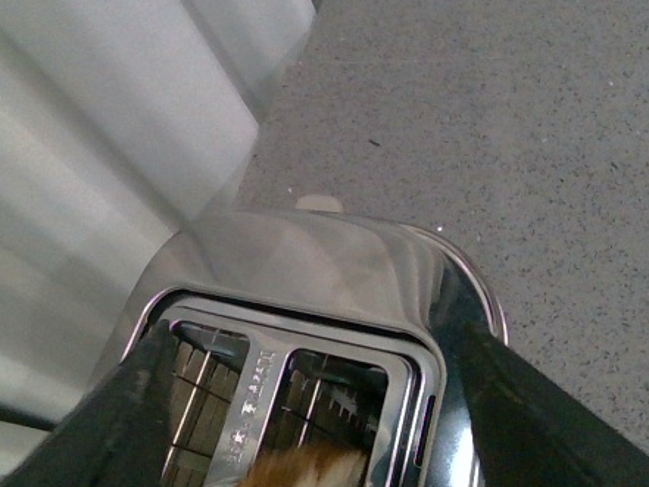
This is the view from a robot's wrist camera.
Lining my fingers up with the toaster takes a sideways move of 0.014 m right.
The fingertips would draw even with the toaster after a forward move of 0.087 m.
